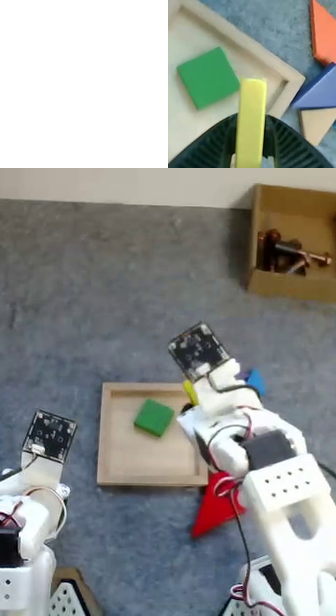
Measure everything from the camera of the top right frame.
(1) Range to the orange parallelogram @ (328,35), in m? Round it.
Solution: 0.20 meters
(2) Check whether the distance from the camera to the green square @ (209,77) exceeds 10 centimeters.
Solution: yes
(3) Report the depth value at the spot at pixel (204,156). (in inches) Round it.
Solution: 4 inches
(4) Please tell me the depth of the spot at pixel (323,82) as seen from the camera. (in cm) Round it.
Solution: 19 centimeters
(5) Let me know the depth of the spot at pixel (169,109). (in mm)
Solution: 188 millimeters
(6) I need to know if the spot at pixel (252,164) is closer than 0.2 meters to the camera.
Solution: yes
